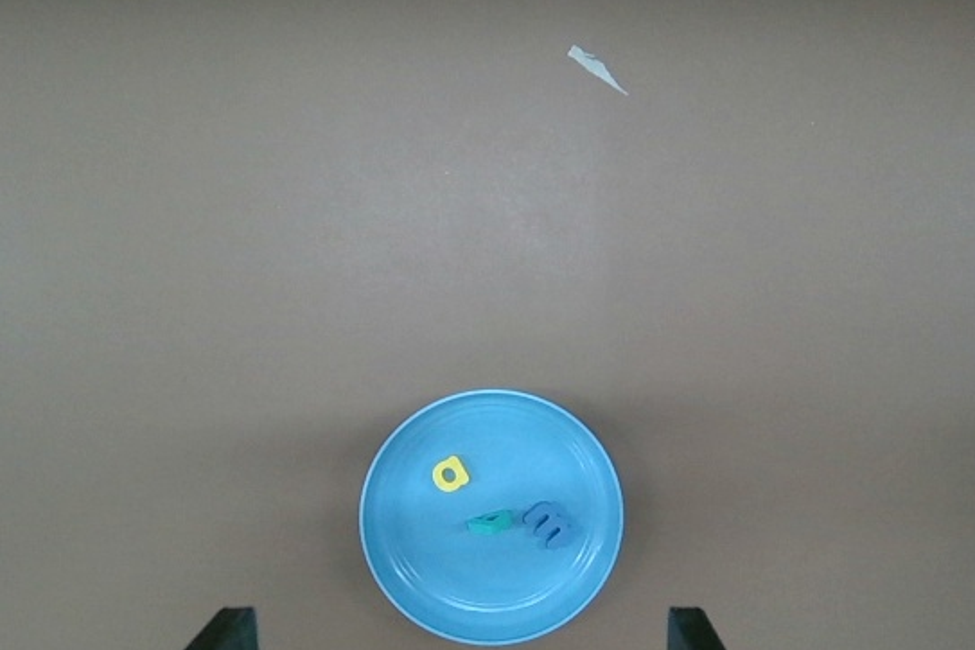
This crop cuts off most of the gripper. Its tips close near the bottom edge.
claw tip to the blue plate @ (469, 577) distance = 39.3cm
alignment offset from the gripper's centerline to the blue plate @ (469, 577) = left: 2.1cm, then down: 14.0cm
